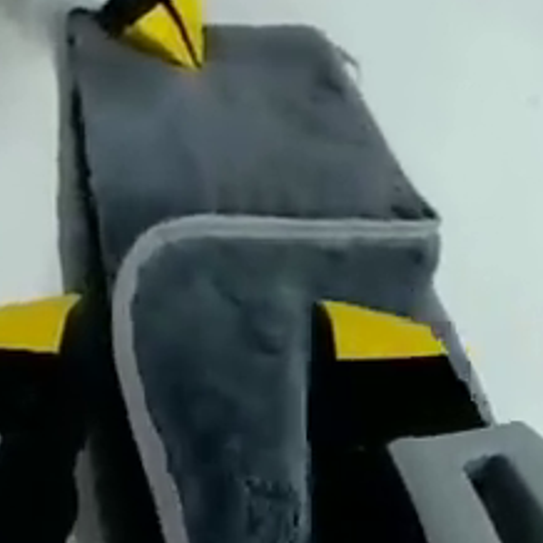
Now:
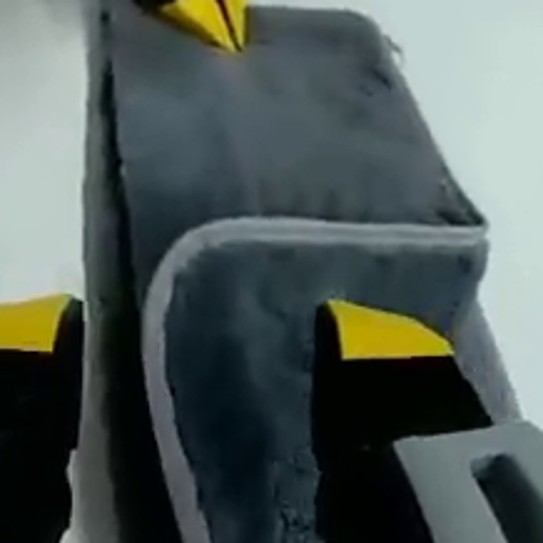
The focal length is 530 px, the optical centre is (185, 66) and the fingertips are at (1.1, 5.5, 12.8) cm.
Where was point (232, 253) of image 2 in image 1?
[190, 248]
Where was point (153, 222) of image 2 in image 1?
[120, 226]
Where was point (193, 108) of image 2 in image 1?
[155, 121]
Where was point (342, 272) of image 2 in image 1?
[296, 264]
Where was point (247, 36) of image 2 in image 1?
[206, 53]
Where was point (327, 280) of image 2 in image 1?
[282, 271]
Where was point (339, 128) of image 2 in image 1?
[295, 135]
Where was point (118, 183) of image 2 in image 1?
[88, 192]
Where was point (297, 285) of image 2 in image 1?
[252, 275]
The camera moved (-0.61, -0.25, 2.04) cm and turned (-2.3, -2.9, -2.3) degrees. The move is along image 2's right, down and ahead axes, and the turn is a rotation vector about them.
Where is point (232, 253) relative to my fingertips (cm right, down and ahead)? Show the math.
Same point in image 1: (190, 248)
Lens distortion: small
Corrected for the turn = (190, 248) rotated by (2.3, 2.9, 2.3) degrees = (210, 225)
Parallax in y = 225 - 253 = -28 px
Pixels from centre = 225 - 66 = 159 px
Depth = (focal length * move down - pixels from centre * move ahead) / parallax = (530 * (-0.25) - 159 * 2.04) / (-28) = (-132.5 - 324.36) / (-28) = -456.86 / (-28) = 16.3 cm
Right of the camera: about 1.5 cm
Down from the camera: about 6.0 cm
From the fingertips = (right, down, depth) - fingertips = (1.5, 6.0, 16.3) - (1.1, 5.5, 12.8) = (0.4, 0.5, 3.5) cm
Between the fingers? no
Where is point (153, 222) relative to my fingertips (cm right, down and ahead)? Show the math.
Same point in image 1: (120, 226)
Lens distortion: small
Corrected for the turn = (120, 226) rotated by (2.3, 2.9, 2.3) degrees = (142, 200)
Parallax in y = 200 - 222 = -22 px
Pixels from centre = 200 - 66 = 134 px
Depth = (focal length * move down - pixels from centre * move ahead) / parallax = (530 * (-0.25) - 134 * 2.04) / (-22) = (-132.5 - 273.36) / (-22) = -405.86 / (-22) = 18.4 cm
Right of the camera: about -1.2 cm
Down from the camera: about 5.6 cm
From the fingertips = (right, down, depth) - fingertips = (-1.2, 5.6, 18.4) - (1.1, 5.5, 12.8) = (-2.3, 0.1, 5.6) cm
Between the fingers? no
